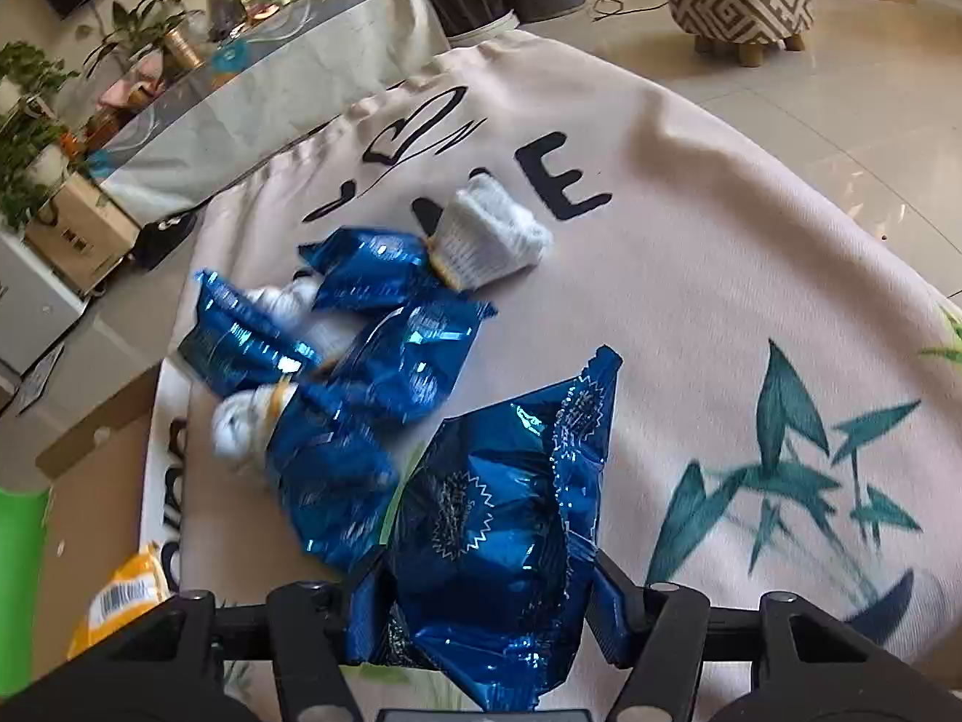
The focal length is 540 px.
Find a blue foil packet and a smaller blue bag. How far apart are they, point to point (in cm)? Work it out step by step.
Blue foil packet: at (493, 540), depth ≈ 11.2 cm
Smaller blue bag: at (400, 370), depth ≈ 26.5 cm
Offset in the image plane ≈ 6.9 cm
Depth offset = 26.5 - 11.2 = 15.3 cm
Total distance = √(offset in the image plane² + depth offset²) = √(6.9² + 15.3²) = 16.8 cm
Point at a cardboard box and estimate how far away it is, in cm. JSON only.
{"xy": [81, 231], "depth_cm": 133.3}
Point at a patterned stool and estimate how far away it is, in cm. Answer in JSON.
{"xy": [707, 5], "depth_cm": 75.7}
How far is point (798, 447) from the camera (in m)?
0.205
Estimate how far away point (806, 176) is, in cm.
62.5
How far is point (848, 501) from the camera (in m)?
0.184
